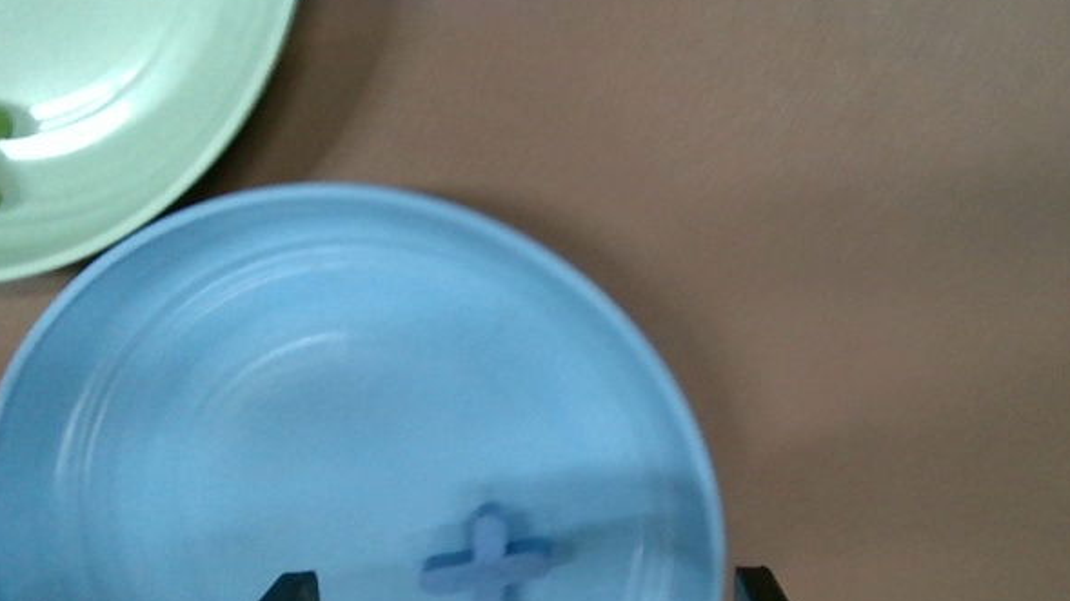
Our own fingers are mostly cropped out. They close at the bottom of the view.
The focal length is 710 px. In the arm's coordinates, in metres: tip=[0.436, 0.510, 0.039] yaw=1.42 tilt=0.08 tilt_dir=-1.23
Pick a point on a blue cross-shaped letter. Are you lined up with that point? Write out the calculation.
Blue cross-shaped letter: pixel (487, 563)
Spot straight below the gripper: (545, 514)
Error right in the image ~ -0.016 m
Error up in the image ~ -0.010 m
Image right, in the arm's axes = (cos(yaw), sin(yaw)) = (cos(1.42), sin(1.42)) = (0.150, 0.989)
Image up, in the arm's axes = (-sin(yaw), cos(yaw)) = (-0.989, 0.150)
Move = error right * image right + error up * image up = -0.016 * (0.150, 0.989) + (-0.010) * (-0.989, 0.150) = (0.007, -0.017) m
Target = tip + move = (0.436, 0.510) + (0.007, -0.017) = (0.443, 0.493) m
Distance to move = sqrt(0.007**2 + (-0.017)**2) = 0.018 m
Lined up (within 0.02 m)? 0.018 < 0.02, so yes
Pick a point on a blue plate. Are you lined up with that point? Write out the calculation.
Blue plate: pixel (264, 394)
Spot straight below the gripper: (545, 514)
Error right in the image ~ -0.078 m
Error up in the image ~ 0.036 m
Image right, in the arm's axes = (cos(yaw), sin(yaw)) = (cos(1.42), sin(1.42)) = (0.150, 0.989)
Image up, in the arm's axes = (-sin(yaw), cos(yaw)) = (-0.989, 0.150)
Move = error right * image right + error up * image up = -0.078 * (0.150, 0.989) + 0.036 * (-0.989, 0.150) = (-0.047, -0.072) m
Target = tip + move = (0.436, 0.510) + (-0.047, -0.072) = (0.389, 0.438) m
Distance to move = sqrt((-0.047)**2 + (-0.072)**2) = 0.086 m
Lined up (within 0.02 m)? 0.086 >= 0.02, so no
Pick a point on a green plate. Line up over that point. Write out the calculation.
Green plate: pixel (137, 29)
Spot straight below the gripper: (545, 514)
Error right in the image ~ -0.105 m
Error up in the image ~ 0.135 m
Image right, in the arm's axes = (cos(yaw), sin(yaw)) = (cos(1.42), sin(1.42)) = (0.150, 0.989)
Image up, in the arm's axes = (-sin(yaw), cos(yaw)) = (-0.989, 0.150)
Move = error right * image right + error up * image up = -0.105 * (0.150, 0.989) + 0.135 * (-0.989, 0.150) = (-0.149, -0.084) m
Target = tip + move = (0.436, 0.510) + (-0.149, -0.084) = (0.287, 0.426) m
Distance to move = sqrt((-0.149)**2 + (-0.084)**2) = 0.171 m
Lined up before moving (within 0.02 m)? 0.171 >= 0.02, so no
